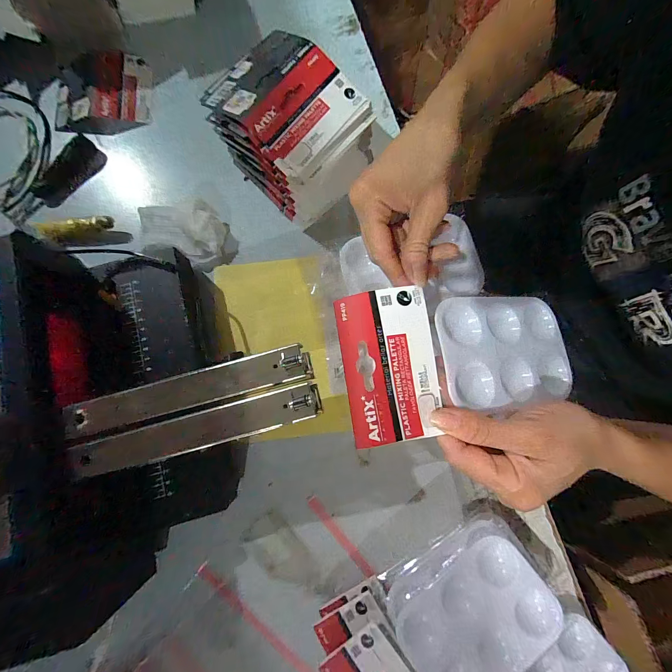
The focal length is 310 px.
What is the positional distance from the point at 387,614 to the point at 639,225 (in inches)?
14.35

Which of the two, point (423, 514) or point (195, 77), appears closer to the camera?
point (423, 514)

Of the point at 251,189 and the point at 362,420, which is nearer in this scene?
the point at 362,420

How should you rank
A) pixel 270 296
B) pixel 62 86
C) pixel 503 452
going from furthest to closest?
1. pixel 62 86
2. pixel 270 296
3. pixel 503 452

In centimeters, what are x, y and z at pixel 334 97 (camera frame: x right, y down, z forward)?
(-0.2, -22.0, 28.5)

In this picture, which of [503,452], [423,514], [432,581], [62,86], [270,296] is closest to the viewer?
[503,452]

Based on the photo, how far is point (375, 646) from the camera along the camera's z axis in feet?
0.84

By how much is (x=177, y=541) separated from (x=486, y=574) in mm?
282

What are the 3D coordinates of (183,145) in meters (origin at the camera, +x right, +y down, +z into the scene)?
(-0.193, -0.241, 0.391)

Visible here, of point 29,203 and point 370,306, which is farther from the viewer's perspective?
point 29,203

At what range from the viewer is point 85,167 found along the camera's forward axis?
0.38 m

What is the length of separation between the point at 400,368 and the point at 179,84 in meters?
0.47

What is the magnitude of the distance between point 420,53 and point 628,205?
0.87 meters

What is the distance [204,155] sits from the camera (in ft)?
1.27

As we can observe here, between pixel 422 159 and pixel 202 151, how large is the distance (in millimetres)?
322

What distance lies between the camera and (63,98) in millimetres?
393

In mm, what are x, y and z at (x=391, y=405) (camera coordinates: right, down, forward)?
(35, 45, 197)

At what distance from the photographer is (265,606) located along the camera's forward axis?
0.973ft

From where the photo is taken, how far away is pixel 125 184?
38.3 centimetres

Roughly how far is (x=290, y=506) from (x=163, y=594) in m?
0.14

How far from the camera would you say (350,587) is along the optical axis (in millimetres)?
289

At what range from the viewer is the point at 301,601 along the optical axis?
293 mm

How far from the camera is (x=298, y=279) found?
356 mm
